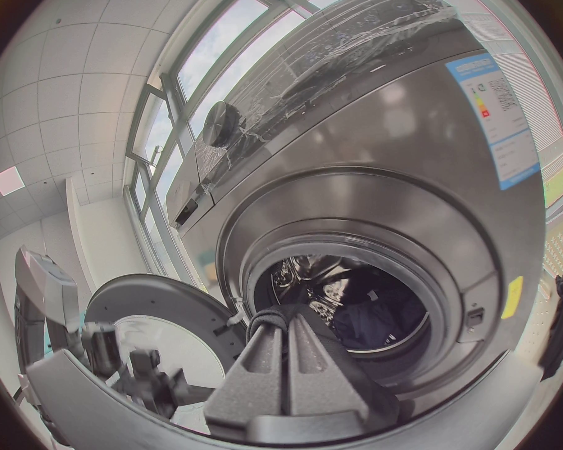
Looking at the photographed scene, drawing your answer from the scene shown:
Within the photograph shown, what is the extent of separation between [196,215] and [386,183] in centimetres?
29.5

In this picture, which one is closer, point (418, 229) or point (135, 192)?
point (418, 229)

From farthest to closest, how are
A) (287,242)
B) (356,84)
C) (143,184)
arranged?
(143,184)
(287,242)
(356,84)

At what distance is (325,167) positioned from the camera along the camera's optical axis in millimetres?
139

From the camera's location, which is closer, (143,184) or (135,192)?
(143,184)

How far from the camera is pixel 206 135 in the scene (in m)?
0.18

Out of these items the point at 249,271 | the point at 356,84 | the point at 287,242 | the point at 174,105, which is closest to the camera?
the point at 356,84

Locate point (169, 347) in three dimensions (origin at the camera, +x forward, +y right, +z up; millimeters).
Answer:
(243, -236, -259)

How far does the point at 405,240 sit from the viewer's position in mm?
126

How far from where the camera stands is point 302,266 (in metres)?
0.57

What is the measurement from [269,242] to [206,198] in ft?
0.41

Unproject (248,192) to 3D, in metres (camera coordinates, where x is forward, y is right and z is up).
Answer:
(0.195, -0.041, 0.040)

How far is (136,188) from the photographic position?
2725mm

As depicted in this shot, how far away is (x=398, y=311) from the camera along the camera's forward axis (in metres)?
0.31

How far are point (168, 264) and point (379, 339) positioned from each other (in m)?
3.17

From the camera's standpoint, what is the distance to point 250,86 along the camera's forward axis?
148mm

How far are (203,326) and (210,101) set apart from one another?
1.70m

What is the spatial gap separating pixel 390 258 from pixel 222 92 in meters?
1.65

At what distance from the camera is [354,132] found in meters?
0.12

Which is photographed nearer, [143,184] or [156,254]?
[143,184]

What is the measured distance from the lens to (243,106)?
0.513 feet

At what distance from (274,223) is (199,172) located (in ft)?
0.47

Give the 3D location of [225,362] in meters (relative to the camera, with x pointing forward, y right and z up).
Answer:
(0.267, -0.120, -0.295)
